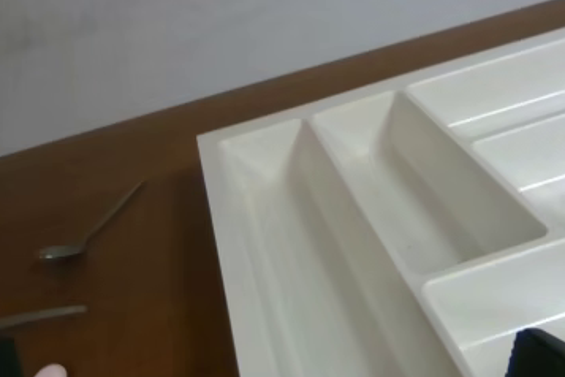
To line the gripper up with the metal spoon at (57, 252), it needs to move 175 millimeters to the left.
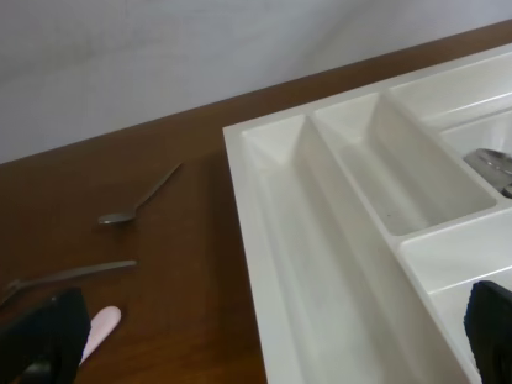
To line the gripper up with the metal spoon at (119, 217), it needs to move 169 millimeters to the left.
